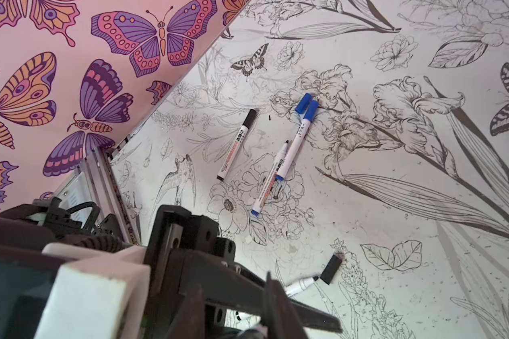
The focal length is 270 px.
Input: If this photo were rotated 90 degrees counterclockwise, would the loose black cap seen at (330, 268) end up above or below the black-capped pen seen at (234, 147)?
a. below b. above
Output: b.
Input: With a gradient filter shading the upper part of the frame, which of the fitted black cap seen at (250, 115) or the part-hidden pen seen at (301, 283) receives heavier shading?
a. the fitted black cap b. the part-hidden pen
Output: a.
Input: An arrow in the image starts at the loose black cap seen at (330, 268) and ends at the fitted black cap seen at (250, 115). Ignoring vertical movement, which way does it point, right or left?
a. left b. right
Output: a.
